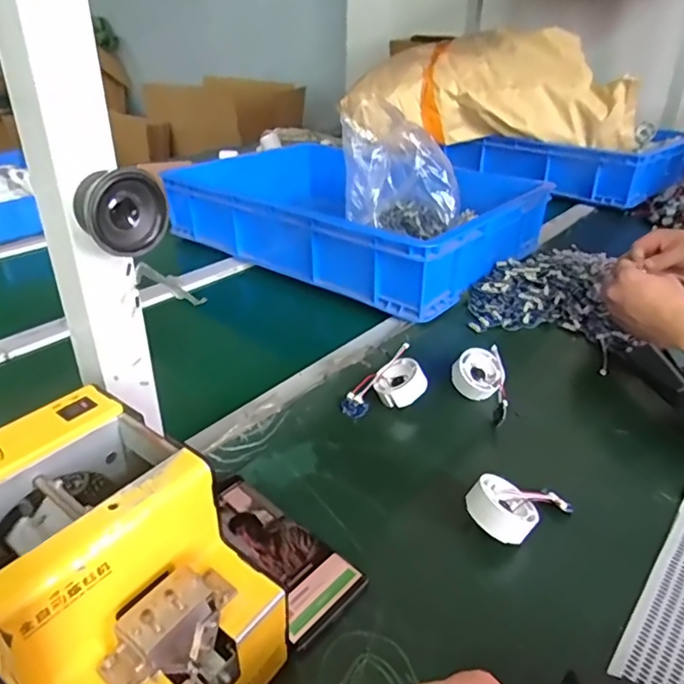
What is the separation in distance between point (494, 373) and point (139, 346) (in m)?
0.383

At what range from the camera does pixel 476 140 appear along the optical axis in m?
1.352

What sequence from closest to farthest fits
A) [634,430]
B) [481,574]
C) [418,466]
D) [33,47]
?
[33,47]
[481,574]
[418,466]
[634,430]

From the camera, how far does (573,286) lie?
0.823 metres

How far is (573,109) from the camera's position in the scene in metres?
1.218

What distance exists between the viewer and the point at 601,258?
3.136ft

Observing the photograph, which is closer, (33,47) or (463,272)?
(33,47)

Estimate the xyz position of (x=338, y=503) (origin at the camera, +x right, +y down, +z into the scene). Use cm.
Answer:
(-0.3, 14.1, 47.3)

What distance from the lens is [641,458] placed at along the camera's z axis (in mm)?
532

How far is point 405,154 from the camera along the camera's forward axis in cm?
81.7

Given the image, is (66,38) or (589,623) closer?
(66,38)

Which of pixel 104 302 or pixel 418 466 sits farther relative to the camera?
pixel 418 466

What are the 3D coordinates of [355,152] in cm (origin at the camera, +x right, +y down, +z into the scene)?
(2.2, -30.1, 86.1)

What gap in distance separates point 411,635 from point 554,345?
47.4cm

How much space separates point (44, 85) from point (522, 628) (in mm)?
466

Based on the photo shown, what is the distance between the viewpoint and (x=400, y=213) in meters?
0.933

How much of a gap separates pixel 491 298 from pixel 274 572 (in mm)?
536

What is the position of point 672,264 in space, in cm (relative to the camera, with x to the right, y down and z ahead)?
(47.6, -11.2, 77.9)

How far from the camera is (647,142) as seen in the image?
140.3 centimetres

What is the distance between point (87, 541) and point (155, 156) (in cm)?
258.1

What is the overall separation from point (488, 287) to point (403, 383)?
321 mm

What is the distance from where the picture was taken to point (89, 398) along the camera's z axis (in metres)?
0.352

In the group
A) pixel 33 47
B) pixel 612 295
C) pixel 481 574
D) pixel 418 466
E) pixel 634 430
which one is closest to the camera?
pixel 33 47
